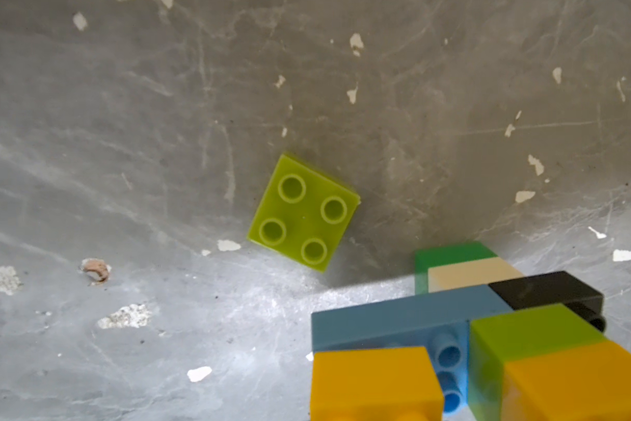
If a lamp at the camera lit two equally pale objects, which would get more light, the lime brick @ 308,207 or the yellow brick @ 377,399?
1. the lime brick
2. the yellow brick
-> 2.
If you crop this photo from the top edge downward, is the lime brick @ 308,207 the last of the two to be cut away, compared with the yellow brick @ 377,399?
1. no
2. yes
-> 1.
